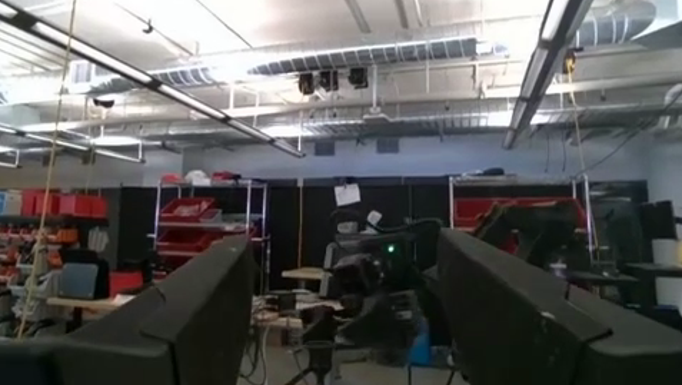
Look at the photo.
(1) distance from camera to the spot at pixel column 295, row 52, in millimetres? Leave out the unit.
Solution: 3790
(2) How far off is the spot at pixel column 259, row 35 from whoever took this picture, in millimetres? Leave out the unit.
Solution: 3923
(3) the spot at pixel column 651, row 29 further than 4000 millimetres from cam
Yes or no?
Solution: No
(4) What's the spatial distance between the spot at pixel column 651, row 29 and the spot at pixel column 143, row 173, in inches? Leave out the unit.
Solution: 201.3
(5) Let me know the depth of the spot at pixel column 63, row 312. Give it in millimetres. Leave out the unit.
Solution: 2789
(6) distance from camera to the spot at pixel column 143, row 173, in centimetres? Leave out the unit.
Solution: 548.3
